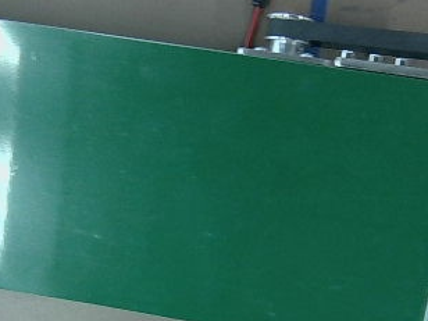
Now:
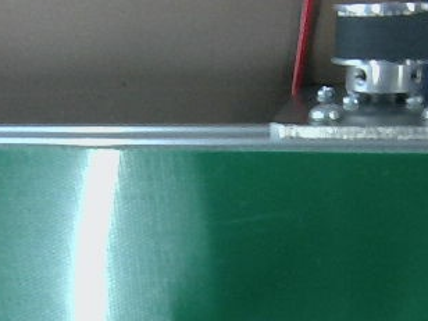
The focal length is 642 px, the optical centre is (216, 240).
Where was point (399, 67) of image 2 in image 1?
[293, 42]
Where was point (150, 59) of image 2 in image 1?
[169, 35]
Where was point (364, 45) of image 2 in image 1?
[280, 30]
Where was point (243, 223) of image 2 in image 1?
[222, 88]
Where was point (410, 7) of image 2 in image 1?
[301, 17]
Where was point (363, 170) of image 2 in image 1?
[275, 69]
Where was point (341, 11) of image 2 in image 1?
[272, 15]
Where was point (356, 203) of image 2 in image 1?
[271, 84]
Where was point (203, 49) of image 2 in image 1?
[198, 35]
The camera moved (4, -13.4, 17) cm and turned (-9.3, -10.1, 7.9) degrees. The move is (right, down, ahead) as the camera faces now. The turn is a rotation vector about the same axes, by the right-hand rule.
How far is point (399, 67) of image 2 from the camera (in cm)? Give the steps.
Match in image 1: (293, 42)
Lens distortion: small
Without the rotation = (293, 42) rotated by (9.3, 10.1, -7.9) degrees = (382, -107)
Parallax in y = -107 - 67 = -174 px
Pixels from centre = -107 - 240 = -347 px
Depth = (focal length × move down - pixels from centre × move ahead) / parallax = (642 × (-13.4) - (-347) × 17) / (-174) = (-8602.8 - (-5899)) / (-174) = -2703.8 / (-174) = 15.5 cm
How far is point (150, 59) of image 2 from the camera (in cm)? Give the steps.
Match in image 1: (169, 35)
Lens distortion: small
Without the rotation = (169, 35) rotated by (9.3, 10.1, -7.9) degrees = (246, -86)
Parallax in y = -86 - 59 = -145 px
Pixels from centre = -86 - 240 = -326 px
Depth = (focal length × move down - pixels from centre × move ahead) / parallax = (642 × (-13.4) - (-326) × 17) / (-145) = (-8602.8 - (-5542)) / (-145) = -3060.8 / (-145) = 21.1 cm
